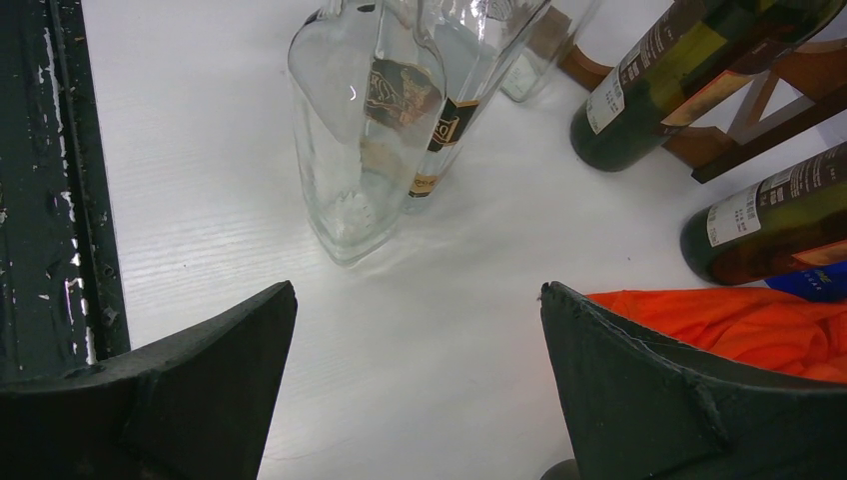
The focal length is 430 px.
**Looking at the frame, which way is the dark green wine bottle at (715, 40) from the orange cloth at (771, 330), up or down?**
up

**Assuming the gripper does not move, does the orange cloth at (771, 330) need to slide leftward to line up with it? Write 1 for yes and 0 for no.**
1

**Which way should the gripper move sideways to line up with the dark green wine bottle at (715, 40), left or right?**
right

